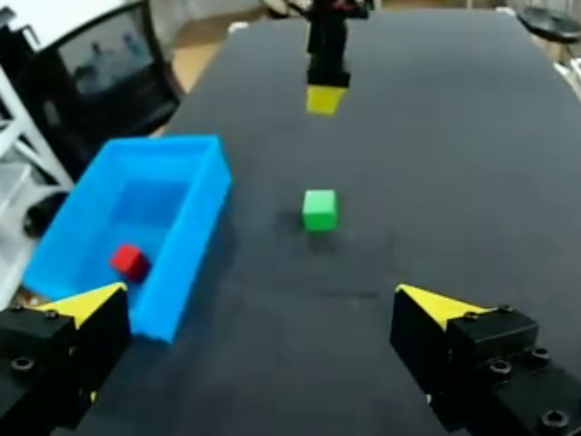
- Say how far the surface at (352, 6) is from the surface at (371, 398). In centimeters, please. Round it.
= 28
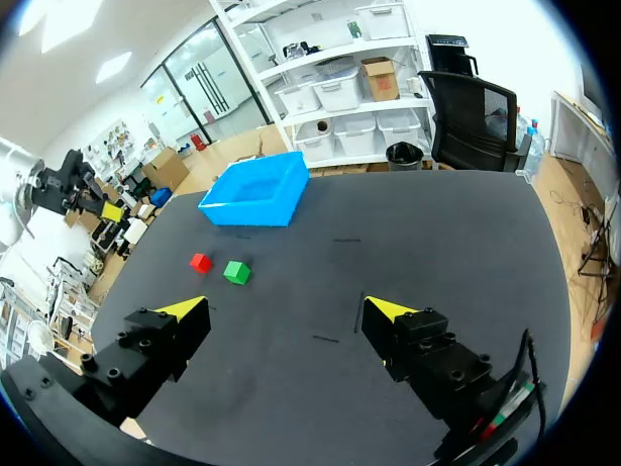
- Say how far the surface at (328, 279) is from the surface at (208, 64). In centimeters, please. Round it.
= 393
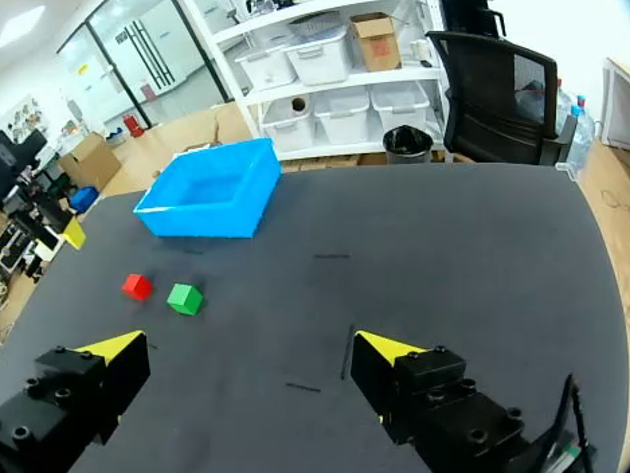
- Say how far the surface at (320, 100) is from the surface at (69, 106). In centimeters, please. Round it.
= 411
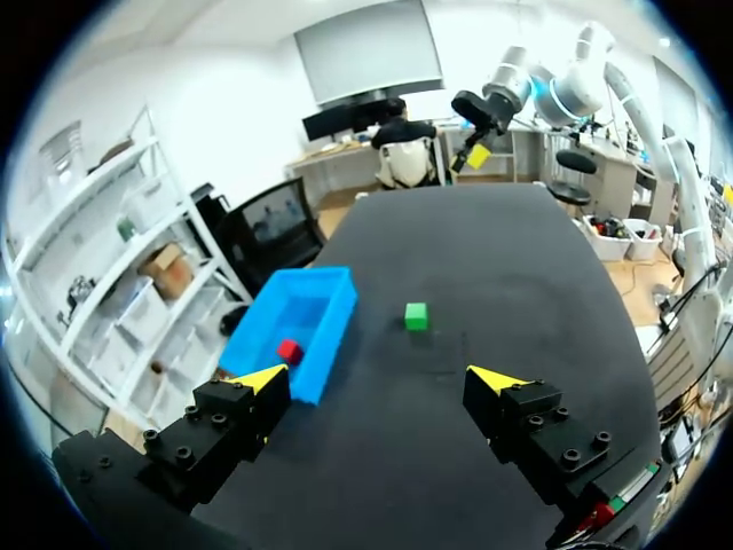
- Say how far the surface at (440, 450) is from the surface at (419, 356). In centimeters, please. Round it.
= 14
